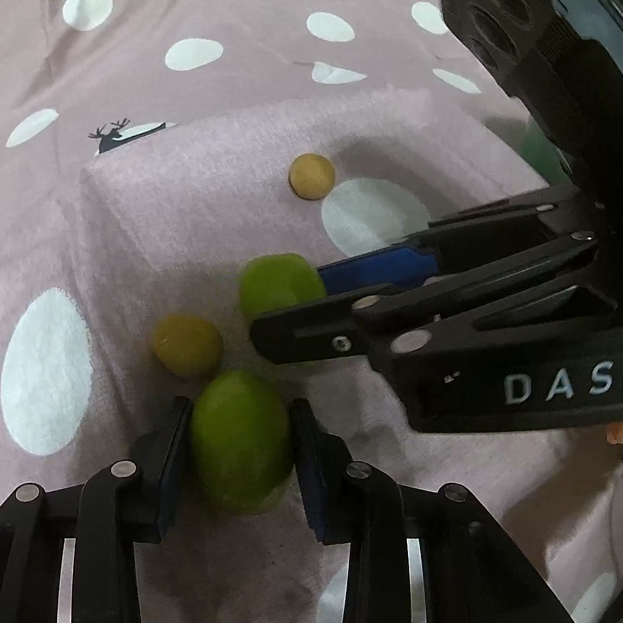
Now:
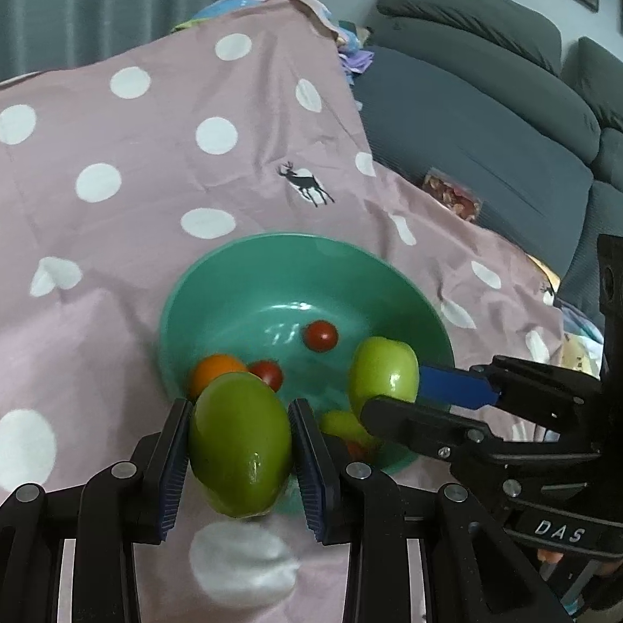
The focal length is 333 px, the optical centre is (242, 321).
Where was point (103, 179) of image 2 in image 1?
[334, 26]
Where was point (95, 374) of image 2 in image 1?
[457, 154]
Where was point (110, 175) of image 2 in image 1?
[341, 24]
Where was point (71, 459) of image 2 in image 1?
hidden
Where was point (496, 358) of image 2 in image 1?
moved
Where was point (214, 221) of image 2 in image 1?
[460, 81]
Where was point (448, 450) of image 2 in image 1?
on the gripper
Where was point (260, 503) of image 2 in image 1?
on the gripper
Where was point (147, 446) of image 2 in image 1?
on the gripper
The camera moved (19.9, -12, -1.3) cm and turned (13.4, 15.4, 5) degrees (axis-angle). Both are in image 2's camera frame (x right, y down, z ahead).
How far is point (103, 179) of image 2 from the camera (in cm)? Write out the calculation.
Same point in image 1: (334, 26)
Lens distortion: too large to triangulate
Depth by eye ~ 42.5 cm
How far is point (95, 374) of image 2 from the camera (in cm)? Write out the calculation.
Same point in image 1: (457, 154)
Lens distortion: too large to triangulate
Depth by eye ~ 23.9 cm
